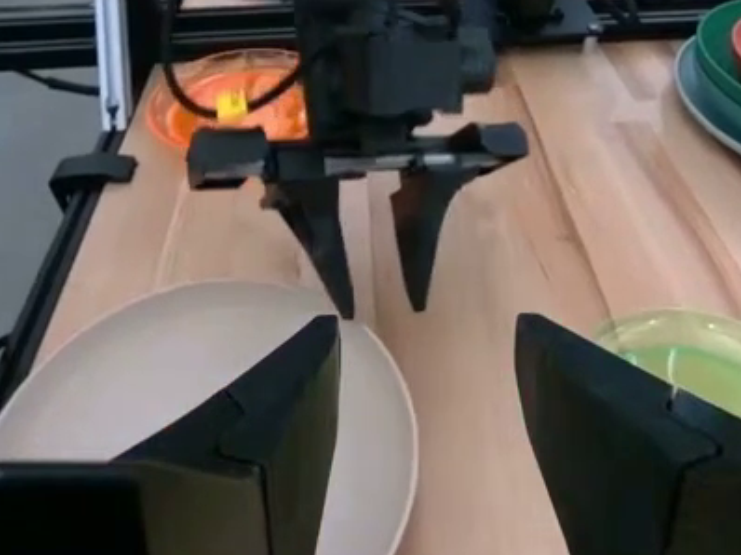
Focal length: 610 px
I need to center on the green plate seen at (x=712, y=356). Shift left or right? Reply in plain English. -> Easy: right.
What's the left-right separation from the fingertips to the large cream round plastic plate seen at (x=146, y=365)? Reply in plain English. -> Looks like 139 mm left.
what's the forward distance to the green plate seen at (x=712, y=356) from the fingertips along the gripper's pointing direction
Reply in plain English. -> Looks like 186 mm.
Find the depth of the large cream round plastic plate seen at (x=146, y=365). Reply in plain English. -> I'd say 330 mm.
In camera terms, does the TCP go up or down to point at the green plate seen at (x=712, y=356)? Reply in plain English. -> Direction: down.
